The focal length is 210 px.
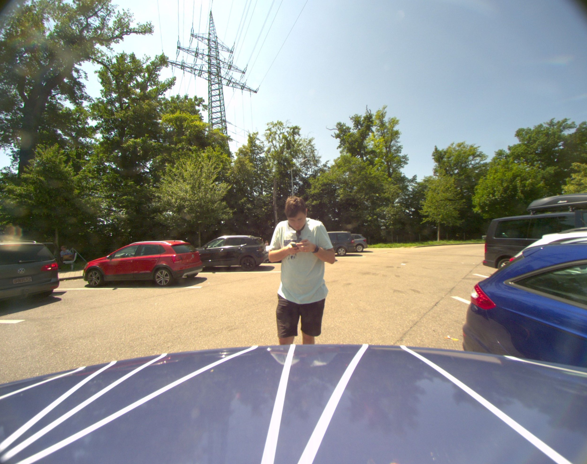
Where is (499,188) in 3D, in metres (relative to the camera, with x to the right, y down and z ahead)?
(23.47, -4.90, 24.46)

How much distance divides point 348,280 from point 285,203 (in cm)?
2283

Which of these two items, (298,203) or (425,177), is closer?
(298,203)

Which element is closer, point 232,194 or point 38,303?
point 38,303

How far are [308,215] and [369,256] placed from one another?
41.6 ft

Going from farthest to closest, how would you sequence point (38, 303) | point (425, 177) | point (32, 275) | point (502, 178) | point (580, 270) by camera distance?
point (425, 177), point (502, 178), point (38, 303), point (32, 275), point (580, 270)

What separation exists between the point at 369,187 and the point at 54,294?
30732mm

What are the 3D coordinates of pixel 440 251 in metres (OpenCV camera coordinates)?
(12.09, 1.57, 17.53)

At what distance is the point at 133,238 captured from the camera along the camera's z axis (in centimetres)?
2106

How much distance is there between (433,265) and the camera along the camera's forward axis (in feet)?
33.1

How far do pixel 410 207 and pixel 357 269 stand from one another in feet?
98.9

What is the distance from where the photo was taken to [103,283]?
6.97 meters

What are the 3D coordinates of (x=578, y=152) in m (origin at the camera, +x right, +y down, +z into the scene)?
(57.91, -15.96, 43.82)

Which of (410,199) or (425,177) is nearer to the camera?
(410,199)

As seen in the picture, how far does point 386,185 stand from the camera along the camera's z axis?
29.7 m

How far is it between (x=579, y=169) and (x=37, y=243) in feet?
128

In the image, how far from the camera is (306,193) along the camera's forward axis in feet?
92.5

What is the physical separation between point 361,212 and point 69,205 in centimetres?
2565

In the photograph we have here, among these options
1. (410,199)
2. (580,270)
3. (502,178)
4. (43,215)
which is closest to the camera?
(580,270)

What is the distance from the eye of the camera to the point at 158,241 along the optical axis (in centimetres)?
2070

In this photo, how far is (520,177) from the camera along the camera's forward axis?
23.9 m

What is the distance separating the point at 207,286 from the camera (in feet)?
24.0

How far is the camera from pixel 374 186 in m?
27.2
